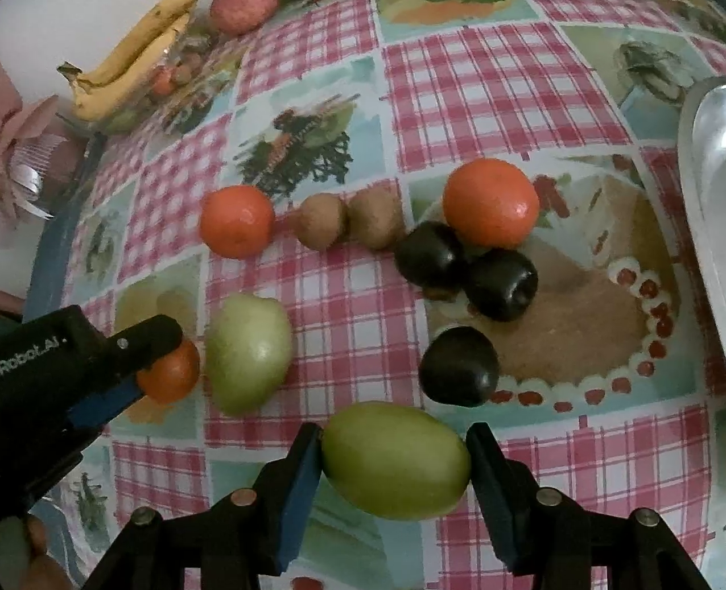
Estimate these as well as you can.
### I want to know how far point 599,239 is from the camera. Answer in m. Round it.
Approximately 0.12 m

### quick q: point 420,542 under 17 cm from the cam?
Yes

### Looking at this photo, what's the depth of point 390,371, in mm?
Approximately 138 mm

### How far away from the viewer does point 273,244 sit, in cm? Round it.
Approximately 18 cm

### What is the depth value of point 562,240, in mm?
Approximately 126 mm

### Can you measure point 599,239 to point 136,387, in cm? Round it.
Approximately 23 cm

